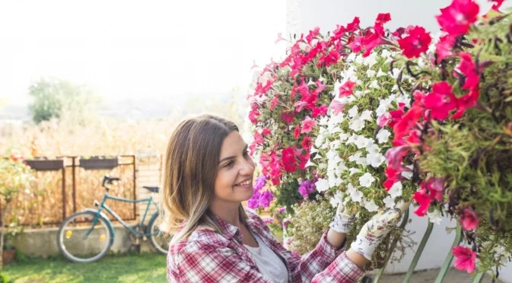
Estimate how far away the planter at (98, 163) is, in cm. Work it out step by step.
Endpoints: (79, 163), (118, 162)
Physical span ~ 39.7 cm
Span in pixels = sqrt((118 - 79)**2 + (163 - 162)**2) = 39 px
Focal length ~ 550 px
Depth = focal length * physical span / span in pixels = 550 * 39.7 / 39 = 559.9 cm
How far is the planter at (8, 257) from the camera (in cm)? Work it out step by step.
Endpoints: (8, 249), (8, 263)
Physical span ~ 13.7 cm
Span in pixels = 263 - 249 = 14 px
Depth = focal length * physical span / span in pixels = 550 * 13.7 / 14 = 538.2 cm
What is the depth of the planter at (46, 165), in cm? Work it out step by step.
Endpoints: (26, 164), (64, 164)
Physical span ~ 37.5 cm
Span in pixels = 64 - 26 = 38 px
Depth = focal length * physical span / span in pixels = 550 * 37.5 / 38 = 542.8 cm
